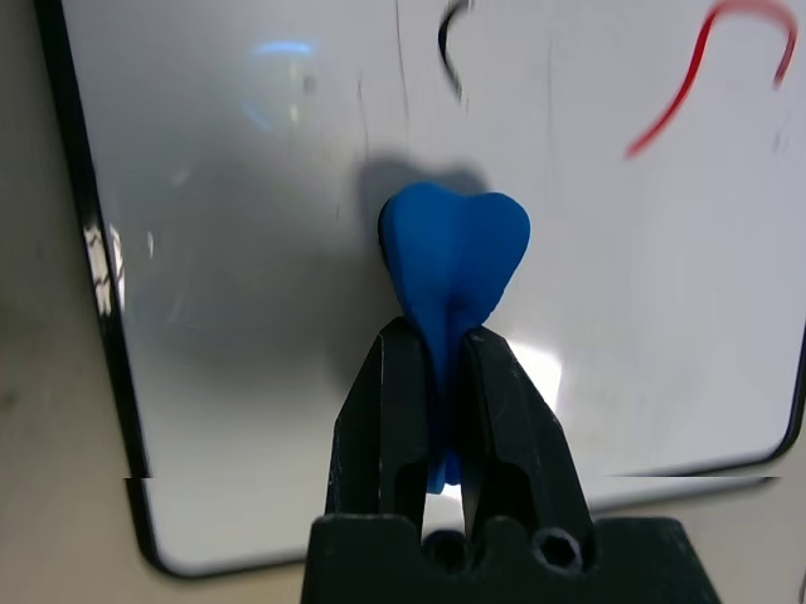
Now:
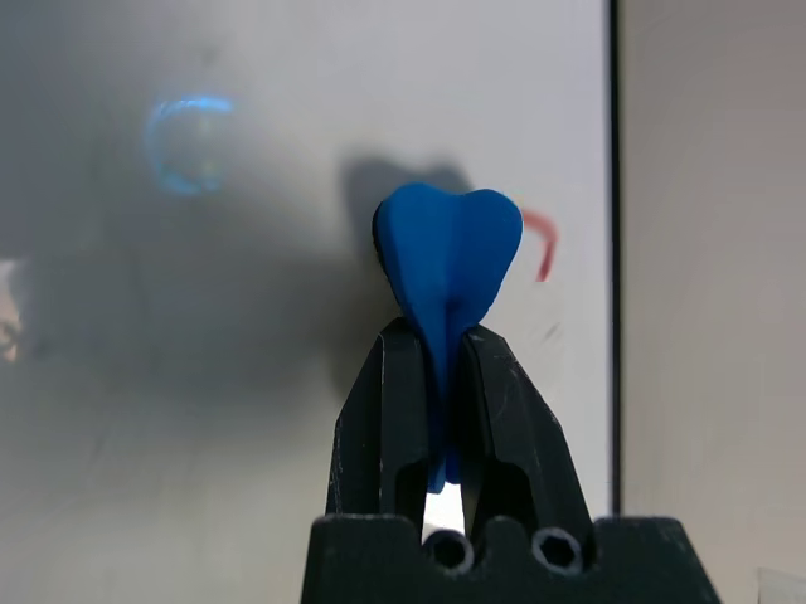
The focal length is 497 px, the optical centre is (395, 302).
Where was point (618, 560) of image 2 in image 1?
on the gripper
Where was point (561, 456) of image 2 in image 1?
on the gripper
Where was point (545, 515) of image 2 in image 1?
on the gripper
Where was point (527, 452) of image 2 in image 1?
on the gripper
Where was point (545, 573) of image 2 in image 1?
on the gripper
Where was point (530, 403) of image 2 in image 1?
on the gripper
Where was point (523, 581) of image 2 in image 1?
on the gripper
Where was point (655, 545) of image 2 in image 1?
on the gripper
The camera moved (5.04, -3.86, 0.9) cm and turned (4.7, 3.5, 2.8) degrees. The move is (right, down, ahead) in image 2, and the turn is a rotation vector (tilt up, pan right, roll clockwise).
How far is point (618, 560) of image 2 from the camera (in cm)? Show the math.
Match in image 1: it moves with the camera, so can't triangulate
Estimated depth ~ 6.2 cm
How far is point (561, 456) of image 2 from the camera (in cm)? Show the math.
Match in image 1: it moves with the camera, so can't triangulate
Estimated depth ~ 8.2 cm
